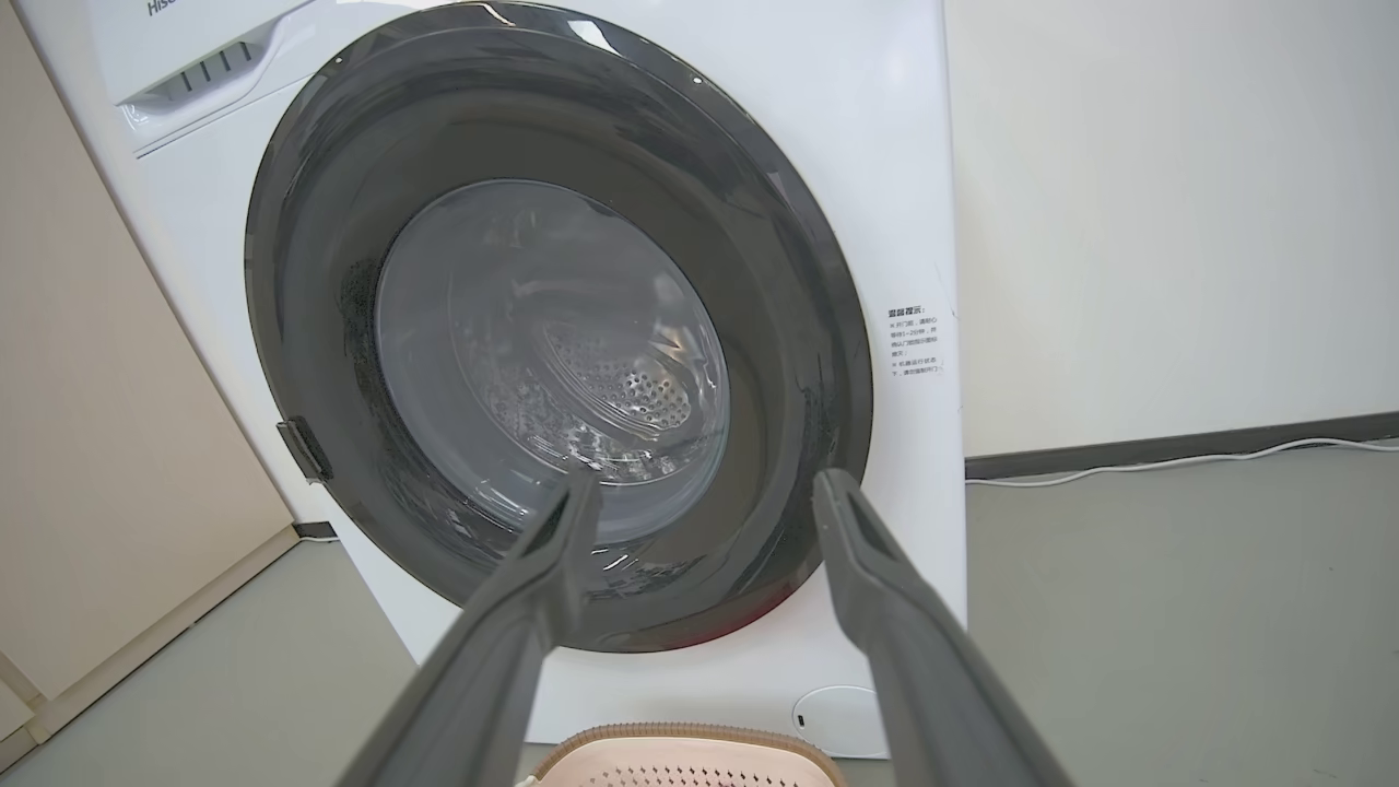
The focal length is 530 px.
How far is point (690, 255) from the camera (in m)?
0.304
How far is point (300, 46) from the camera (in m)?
0.290
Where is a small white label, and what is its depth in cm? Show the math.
Location: (915, 324)
Edges: (914, 304), (914, 377)
Apparent span = 377 - 304 = 73 px
Physical span ≈ 4.4 cm
Depth = focal length × physical span / apparent span = 530 × 4.4 / 73 = 31.9 cm
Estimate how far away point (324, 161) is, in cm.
31.8
